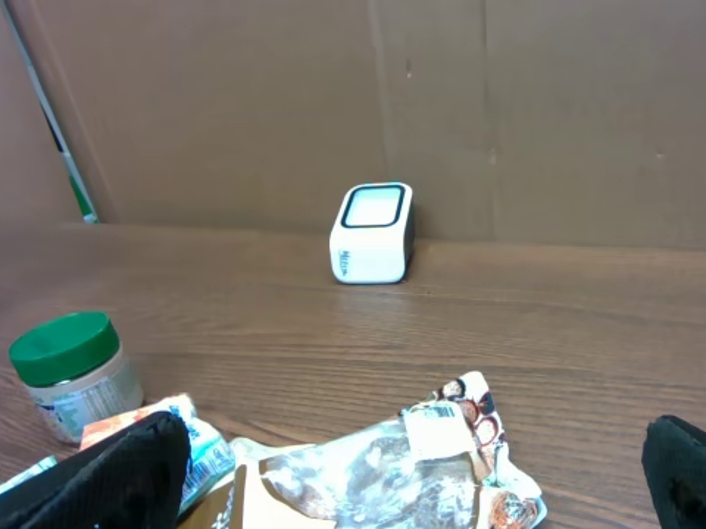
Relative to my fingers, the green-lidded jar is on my left.
